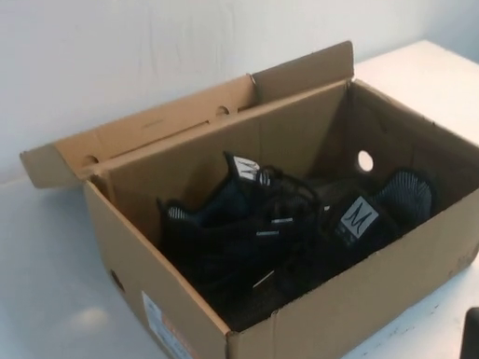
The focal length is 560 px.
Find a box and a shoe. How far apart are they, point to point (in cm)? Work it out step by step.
Box: at (354, 306), depth ≈ 45.8 cm
Shoe: at (373, 208), depth ≈ 47.6 cm
Offset in the image plane ≈ 8.2 cm
Depth offset = 47.6 - 45.8 = 1.8 cm
Distance = √(offset in the image plane² + depth offset²) = √(8.2² + 1.8²) = 8.4 cm
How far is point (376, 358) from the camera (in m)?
0.510
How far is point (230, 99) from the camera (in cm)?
77.3
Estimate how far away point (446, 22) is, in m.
1.056
